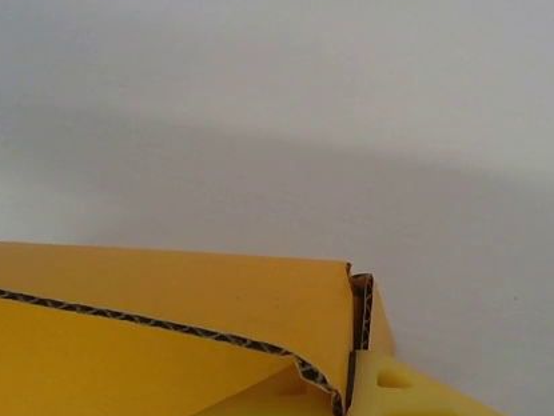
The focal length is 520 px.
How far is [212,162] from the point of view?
23.9 centimetres

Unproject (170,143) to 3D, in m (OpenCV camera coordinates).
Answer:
(-0.049, -0.030, 0.248)

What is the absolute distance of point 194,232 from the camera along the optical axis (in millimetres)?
229

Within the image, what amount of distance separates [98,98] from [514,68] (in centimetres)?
20.0

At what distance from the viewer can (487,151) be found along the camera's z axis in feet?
0.695

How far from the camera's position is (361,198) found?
0.217m

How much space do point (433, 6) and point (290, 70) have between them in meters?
0.077

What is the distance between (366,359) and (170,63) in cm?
21.3

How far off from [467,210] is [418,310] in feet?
0.150

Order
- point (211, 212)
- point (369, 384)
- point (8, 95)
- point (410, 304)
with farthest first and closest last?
point (8, 95) > point (211, 212) > point (410, 304) > point (369, 384)

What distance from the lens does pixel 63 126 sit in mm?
265

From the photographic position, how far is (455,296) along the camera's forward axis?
0.194 meters

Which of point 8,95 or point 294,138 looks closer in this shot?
point 294,138

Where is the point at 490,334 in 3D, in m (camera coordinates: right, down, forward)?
(0.079, 0.047, 0.187)

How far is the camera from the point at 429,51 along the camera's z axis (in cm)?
23.5

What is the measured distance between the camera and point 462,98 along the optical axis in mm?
223

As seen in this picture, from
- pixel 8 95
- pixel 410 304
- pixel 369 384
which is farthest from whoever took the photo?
pixel 8 95

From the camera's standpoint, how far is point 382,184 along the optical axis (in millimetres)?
217

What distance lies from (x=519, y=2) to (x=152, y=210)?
0.196 m

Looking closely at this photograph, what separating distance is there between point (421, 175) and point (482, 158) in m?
0.027

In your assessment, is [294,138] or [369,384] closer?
[369,384]

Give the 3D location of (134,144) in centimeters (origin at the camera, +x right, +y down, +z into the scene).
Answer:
(-6.6, -3.0, 25.2)

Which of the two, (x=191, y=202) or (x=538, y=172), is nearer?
(x=538, y=172)
